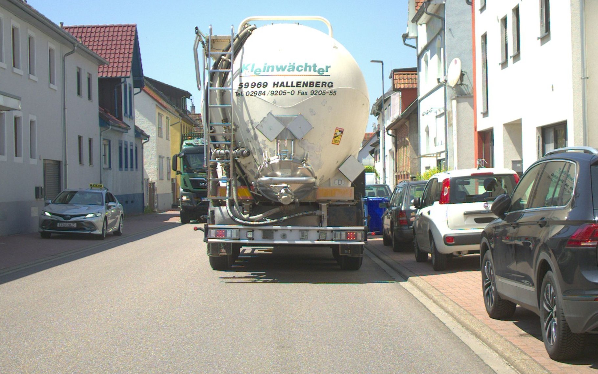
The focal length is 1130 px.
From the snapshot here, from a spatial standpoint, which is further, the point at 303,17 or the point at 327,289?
the point at 303,17

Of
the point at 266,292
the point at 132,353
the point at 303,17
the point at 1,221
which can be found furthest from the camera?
the point at 1,221

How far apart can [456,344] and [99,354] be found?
317cm

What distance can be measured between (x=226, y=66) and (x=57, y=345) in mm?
6686

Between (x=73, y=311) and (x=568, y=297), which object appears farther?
(x=73, y=311)

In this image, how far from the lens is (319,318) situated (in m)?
12.1

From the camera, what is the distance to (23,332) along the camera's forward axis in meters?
11.2

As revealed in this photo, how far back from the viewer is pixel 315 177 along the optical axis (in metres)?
15.9

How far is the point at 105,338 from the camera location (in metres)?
10.5

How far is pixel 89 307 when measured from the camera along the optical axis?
13418 millimetres

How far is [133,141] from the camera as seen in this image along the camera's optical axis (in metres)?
56.2

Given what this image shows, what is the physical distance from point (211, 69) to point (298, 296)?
3.71m

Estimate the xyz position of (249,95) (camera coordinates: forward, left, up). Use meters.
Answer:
(15.86, 0.69, 1.27)

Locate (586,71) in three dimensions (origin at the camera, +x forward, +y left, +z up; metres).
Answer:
(20.33, -5.18, 2.06)

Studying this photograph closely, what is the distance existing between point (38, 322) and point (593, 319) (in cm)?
644

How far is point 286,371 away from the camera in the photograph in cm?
868

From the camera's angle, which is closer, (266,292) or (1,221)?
(266,292)

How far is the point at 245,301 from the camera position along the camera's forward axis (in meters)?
13.8

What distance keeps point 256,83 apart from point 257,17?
1228mm

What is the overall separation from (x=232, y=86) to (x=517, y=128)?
13.6 metres

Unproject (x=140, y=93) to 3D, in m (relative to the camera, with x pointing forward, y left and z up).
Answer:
(59.39, 8.34, 4.88)

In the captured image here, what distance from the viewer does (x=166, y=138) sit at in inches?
2804

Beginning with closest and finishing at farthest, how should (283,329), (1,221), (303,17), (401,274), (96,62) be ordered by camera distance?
(283,329)
(303,17)
(401,274)
(1,221)
(96,62)
